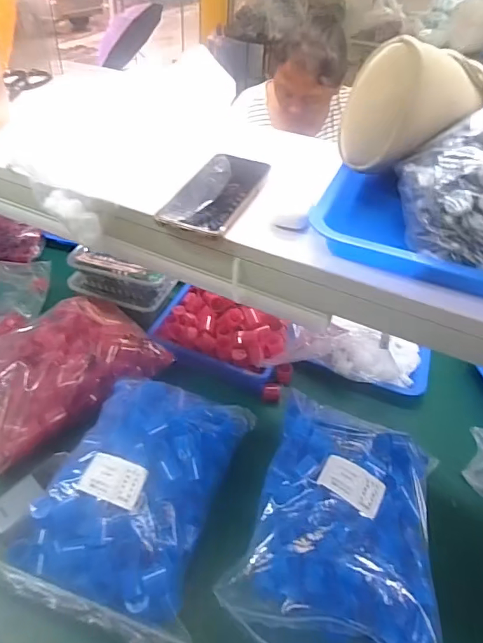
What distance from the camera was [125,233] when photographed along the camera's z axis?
0.497m

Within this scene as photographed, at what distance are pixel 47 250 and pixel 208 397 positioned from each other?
568 mm

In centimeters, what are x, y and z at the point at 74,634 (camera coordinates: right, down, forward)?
(-23.0, 42.6, 65.1)

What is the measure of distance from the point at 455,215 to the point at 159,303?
647 mm

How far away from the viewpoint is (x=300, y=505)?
634 millimetres

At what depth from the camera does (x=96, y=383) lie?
2.480ft

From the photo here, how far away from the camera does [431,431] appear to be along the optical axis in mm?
836

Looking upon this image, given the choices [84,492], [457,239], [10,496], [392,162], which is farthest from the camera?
[10,496]

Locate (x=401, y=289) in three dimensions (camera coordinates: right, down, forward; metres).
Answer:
(0.148, -0.032, 0.428)

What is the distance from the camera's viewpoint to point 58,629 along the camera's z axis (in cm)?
64.1

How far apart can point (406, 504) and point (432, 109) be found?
19.62 inches

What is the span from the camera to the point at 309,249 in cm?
45.2

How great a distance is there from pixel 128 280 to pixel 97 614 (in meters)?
0.537

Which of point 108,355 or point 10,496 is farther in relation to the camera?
point 108,355

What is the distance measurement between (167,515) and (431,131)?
539mm

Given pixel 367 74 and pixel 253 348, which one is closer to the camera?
pixel 367 74

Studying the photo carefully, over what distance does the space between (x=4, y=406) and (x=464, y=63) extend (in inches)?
30.27

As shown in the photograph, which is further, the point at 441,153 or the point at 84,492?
the point at 84,492

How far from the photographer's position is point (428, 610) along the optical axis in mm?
576

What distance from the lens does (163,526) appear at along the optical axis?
577mm

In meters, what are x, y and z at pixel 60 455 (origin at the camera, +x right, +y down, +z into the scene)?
(-0.268, 0.195, 0.676)

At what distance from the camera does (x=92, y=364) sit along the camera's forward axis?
0.751 metres

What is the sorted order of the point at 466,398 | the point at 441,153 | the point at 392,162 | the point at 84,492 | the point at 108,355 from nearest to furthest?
the point at 441,153 < the point at 392,162 < the point at 84,492 < the point at 108,355 < the point at 466,398
